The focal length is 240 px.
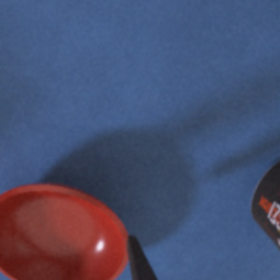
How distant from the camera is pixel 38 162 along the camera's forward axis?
115 millimetres

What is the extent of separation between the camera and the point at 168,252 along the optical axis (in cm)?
15.0

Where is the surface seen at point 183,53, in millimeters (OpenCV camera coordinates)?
(23, -43, 111)

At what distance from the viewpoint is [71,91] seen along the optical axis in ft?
0.353

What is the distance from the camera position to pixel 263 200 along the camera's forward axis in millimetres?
130

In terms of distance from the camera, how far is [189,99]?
119mm

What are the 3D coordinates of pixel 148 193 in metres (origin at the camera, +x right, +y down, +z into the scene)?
(0.005, 0.030, 0.132)

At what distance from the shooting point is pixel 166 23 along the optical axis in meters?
0.105

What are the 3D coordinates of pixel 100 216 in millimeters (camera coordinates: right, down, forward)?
(-21, 42, 122)

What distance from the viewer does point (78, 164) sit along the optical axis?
119mm

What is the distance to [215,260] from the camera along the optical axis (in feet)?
0.532

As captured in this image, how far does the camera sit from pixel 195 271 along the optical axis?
163mm
